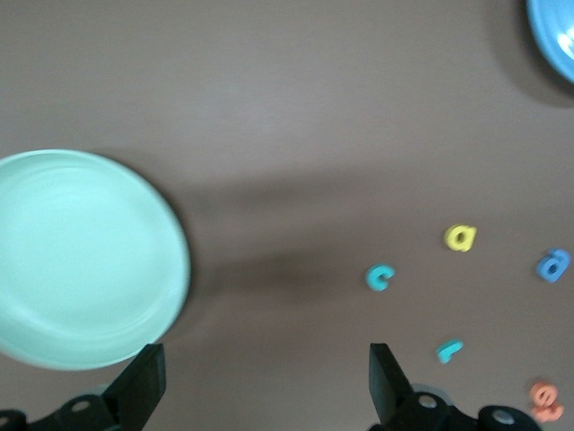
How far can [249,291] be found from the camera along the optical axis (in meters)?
0.344

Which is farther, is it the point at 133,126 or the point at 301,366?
the point at 301,366

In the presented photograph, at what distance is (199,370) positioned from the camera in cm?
35.7

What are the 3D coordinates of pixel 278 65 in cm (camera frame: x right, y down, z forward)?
(-1.0, -13.5, 30.5)

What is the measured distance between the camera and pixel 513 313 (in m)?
0.374

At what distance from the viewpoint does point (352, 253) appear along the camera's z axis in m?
0.345

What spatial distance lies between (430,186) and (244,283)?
0.206 meters

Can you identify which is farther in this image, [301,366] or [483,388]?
[483,388]

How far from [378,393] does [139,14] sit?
0.326 m

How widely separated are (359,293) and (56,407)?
0.331 metres

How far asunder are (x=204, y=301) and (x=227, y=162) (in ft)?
0.452

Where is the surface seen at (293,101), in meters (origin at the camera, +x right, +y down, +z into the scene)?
(0.003, -0.105, 0.312)

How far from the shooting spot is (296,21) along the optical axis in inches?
11.75

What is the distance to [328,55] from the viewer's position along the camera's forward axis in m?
0.306

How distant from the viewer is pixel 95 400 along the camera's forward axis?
0.348ft

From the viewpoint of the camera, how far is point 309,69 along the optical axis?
0.307 metres

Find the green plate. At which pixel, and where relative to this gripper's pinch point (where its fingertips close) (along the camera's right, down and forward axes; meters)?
[80,260], offset (-0.182, -0.024, 0.153)

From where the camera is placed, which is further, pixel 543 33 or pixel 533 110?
pixel 533 110
